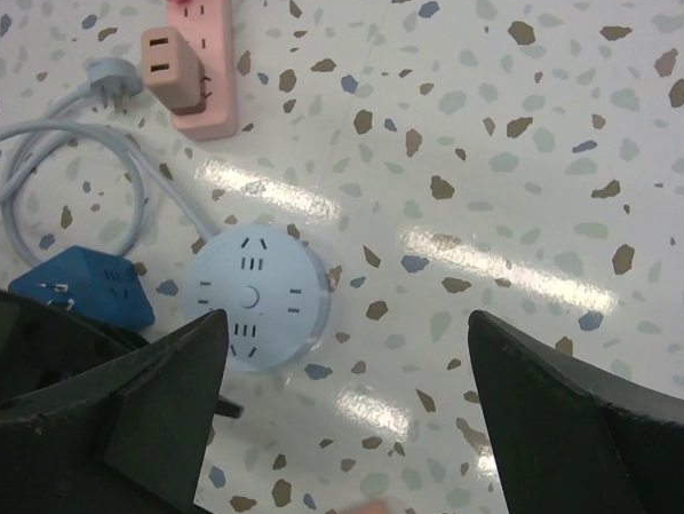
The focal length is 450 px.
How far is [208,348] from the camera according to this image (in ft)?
0.43

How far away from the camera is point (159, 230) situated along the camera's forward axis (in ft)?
1.18

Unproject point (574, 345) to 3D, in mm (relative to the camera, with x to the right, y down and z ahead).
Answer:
(153, 58, 289)

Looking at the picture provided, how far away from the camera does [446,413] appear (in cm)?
29.9

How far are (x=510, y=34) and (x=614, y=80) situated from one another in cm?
7.9

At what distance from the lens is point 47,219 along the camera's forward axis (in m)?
0.38

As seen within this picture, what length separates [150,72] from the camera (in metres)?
0.29

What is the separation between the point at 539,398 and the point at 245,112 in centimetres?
32.5

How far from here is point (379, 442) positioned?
1.000 feet

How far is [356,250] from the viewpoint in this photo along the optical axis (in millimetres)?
326

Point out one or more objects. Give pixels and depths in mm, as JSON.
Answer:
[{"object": "power strip", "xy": [217, 69], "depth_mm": 335}, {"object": "round socket", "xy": [256, 295], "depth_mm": 306}, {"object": "cube adapter", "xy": [81, 287], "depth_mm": 299}]

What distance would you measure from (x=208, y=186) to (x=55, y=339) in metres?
0.19

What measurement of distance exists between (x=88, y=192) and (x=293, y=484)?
0.936ft

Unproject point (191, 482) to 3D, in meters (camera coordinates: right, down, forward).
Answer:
(-0.040, 0.059, 0.117)

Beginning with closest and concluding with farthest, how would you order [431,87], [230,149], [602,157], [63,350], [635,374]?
[63,350], [635,374], [602,157], [431,87], [230,149]

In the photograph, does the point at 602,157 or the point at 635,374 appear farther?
the point at 602,157

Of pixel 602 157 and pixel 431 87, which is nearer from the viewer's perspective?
pixel 602 157

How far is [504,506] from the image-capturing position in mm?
284
